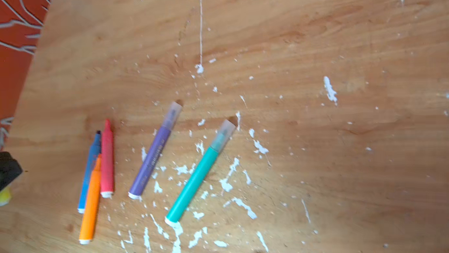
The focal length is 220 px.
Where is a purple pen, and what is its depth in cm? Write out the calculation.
Pixel: (163, 134)
Opposite edges: (133, 198), (177, 103)
Size in pixels = sqrt((177 - 133)**2 + (198 - 103)**2) = 105 px
Actual size ~ 13.3 cm
Distance from the camera = focal length * actual size / size in pixels = 220 * 13.3 / 105 = 27.9 cm
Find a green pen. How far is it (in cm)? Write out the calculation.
Pixel: (228, 127)
Opposite edges: (170, 221), (231, 122)
Size in pixels = sqrt((231 - 170)**2 + (221 - 122)**2) = 116 px
Actual size ~ 13.0 cm
Distance from the camera = focal length * actual size / size in pixels = 220 * 13.0 / 116 = 24.7 cm
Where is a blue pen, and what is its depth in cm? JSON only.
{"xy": [95, 149], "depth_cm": 35.5}
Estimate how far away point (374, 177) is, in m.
0.189
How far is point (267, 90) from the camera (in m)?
0.255
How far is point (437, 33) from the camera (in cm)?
19.5
